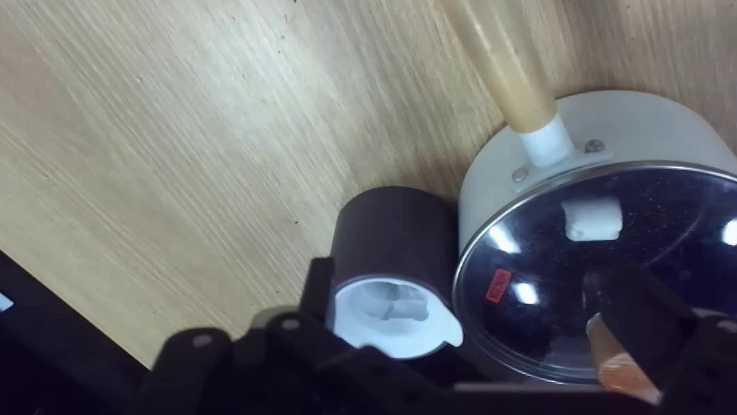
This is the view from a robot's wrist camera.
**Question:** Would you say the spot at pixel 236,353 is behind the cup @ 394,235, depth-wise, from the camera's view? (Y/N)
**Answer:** N

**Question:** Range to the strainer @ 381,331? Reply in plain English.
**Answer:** The strainer @ 381,331 sits about 13.2 inches away.

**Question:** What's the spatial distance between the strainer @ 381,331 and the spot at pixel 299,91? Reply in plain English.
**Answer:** About 6.5 inches, straight-line.

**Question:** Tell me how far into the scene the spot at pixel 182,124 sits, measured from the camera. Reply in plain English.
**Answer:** Looks like 13.1 inches.

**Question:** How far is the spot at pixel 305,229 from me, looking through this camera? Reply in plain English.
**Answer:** Roughly 14.9 inches.

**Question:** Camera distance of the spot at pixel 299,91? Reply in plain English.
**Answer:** The spot at pixel 299,91 sits about 12.0 inches away.

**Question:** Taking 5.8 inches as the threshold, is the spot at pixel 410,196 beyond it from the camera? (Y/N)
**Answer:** Y

